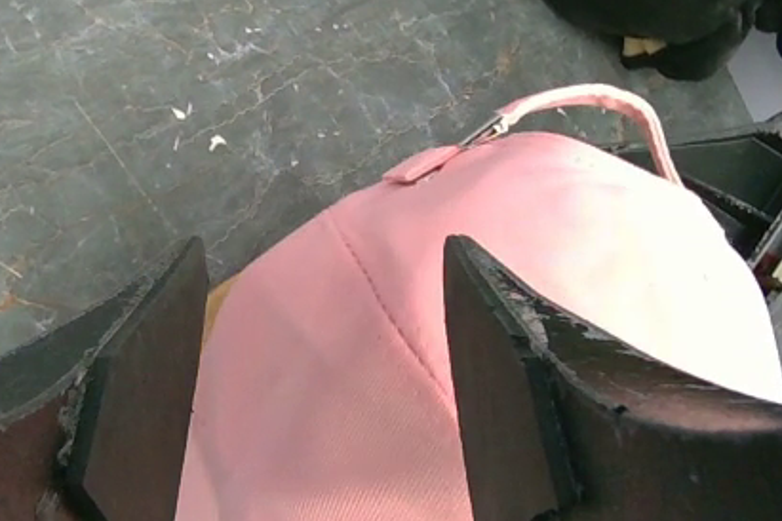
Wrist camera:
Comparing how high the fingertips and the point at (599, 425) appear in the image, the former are higher.
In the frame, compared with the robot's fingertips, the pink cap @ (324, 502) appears lower.
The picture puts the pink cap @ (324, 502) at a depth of 7 inches.
